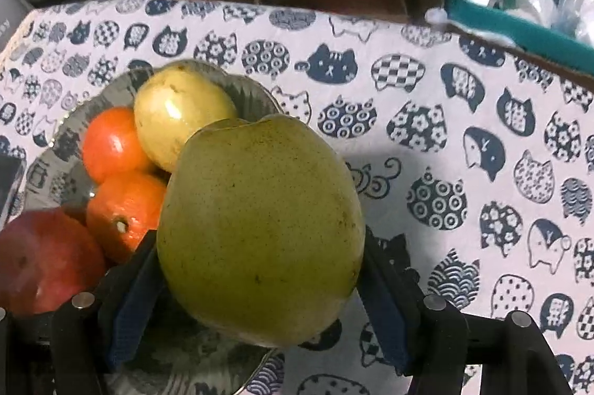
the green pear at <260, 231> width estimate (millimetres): 63
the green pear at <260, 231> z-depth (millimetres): 80
